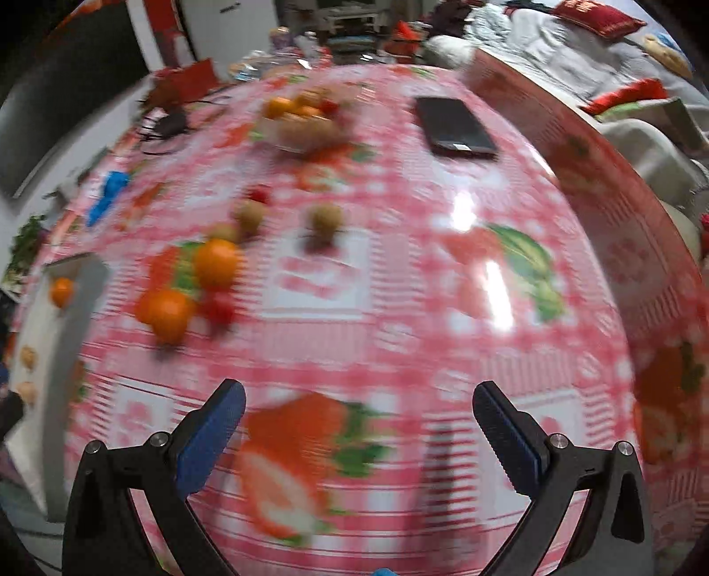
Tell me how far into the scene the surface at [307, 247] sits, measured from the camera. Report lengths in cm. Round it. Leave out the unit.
18
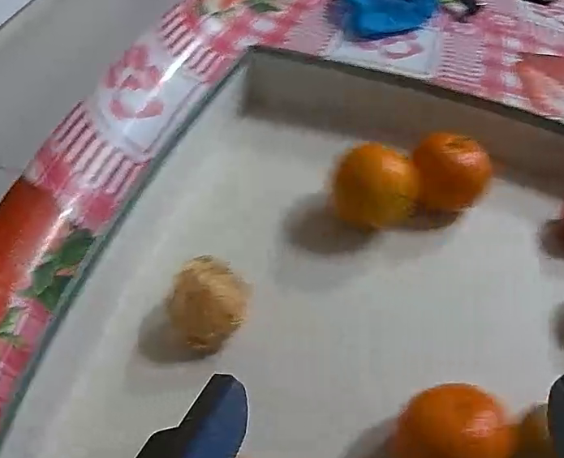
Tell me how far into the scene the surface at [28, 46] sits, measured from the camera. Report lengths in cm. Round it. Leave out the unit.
135
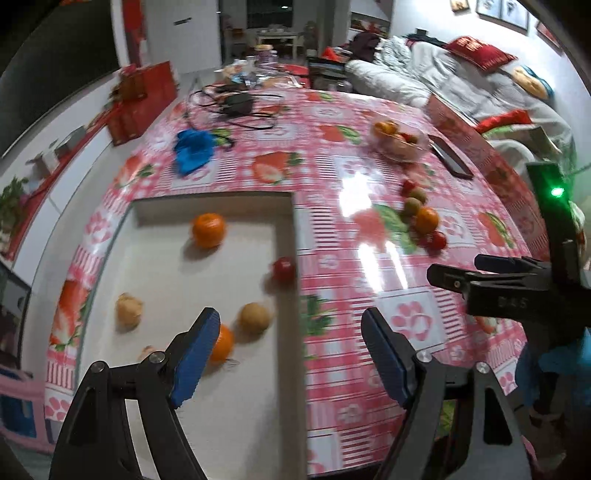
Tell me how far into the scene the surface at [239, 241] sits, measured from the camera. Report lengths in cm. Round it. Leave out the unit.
24
